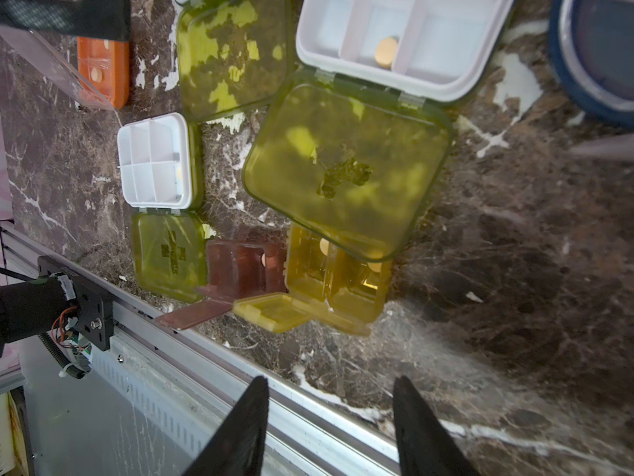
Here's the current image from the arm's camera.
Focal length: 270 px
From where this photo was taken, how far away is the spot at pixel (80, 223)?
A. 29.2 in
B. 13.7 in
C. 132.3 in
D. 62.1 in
B
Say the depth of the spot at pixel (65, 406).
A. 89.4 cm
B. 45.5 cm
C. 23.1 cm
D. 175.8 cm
B
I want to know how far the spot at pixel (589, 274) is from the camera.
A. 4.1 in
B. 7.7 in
A
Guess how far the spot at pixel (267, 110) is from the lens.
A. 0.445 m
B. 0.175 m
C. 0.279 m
B
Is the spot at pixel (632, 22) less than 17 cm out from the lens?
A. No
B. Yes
B
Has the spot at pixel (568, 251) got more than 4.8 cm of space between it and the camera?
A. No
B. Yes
B
